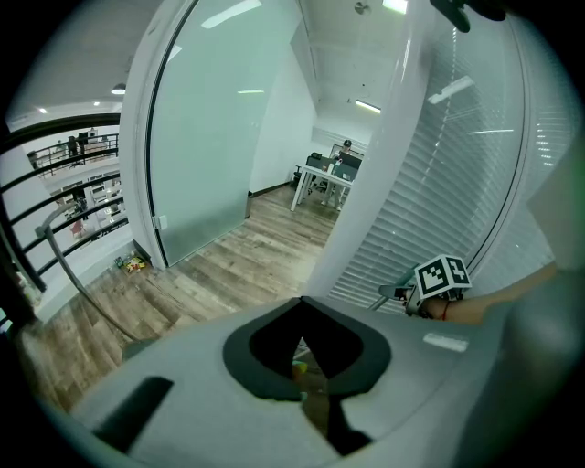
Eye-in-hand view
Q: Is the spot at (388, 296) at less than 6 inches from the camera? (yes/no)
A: No
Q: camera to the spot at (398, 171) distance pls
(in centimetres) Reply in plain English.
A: The camera is separated from the spot at (398, 171) by 22.1 centimetres.
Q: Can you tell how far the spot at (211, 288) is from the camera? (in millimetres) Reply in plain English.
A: The depth of the spot at (211, 288) is 773 millimetres.
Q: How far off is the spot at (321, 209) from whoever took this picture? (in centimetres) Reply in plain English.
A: Along the camera's viewing axis, the spot at (321, 209) is 280.7 centimetres out.
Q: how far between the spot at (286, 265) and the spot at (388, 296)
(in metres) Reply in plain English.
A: distance from the spot at (286, 265) to the spot at (388, 296) is roughly 0.968 metres
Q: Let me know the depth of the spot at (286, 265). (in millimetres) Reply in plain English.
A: The depth of the spot at (286, 265) is 1178 millimetres.
